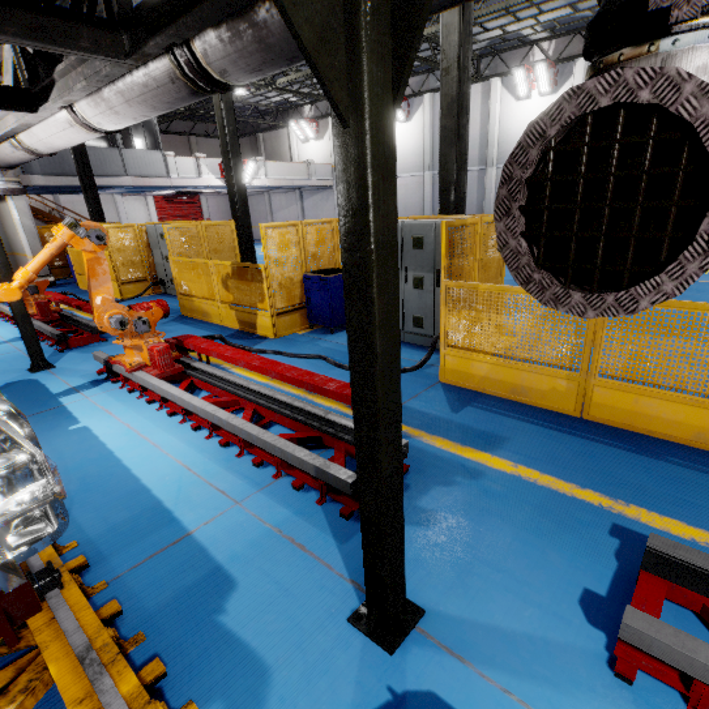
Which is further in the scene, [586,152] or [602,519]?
[602,519]

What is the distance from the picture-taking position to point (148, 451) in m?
4.87

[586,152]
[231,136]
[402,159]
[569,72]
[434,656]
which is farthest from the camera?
[402,159]

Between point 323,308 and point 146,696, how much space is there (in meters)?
7.33

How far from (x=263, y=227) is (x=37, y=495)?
645 centimetres

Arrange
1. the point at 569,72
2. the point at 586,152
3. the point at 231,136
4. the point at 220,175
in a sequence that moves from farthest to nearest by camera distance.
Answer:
the point at 220,175
the point at 569,72
the point at 231,136
the point at 586,152

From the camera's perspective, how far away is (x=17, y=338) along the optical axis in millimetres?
10046

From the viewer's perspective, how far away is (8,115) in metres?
4.81

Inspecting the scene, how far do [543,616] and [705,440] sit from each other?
298 cm

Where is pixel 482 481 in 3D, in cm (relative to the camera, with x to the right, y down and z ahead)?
(124, 122, 389)

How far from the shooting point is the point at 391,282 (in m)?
1.87

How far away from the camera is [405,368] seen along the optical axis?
6.60m

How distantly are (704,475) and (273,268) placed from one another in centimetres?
743

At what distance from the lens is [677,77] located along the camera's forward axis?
92cm

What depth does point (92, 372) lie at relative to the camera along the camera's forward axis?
24.7 ft

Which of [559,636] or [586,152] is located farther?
[559,636]

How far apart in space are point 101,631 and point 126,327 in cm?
459

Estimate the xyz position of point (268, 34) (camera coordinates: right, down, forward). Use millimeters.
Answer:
(-420, -1584, 2205)

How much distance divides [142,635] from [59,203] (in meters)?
34.1

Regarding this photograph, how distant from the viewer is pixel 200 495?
4.01 m

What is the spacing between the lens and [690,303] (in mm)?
3890

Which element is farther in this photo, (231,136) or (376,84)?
(231,136)

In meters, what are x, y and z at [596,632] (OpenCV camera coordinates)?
(1.50, 1.72, 2.41)
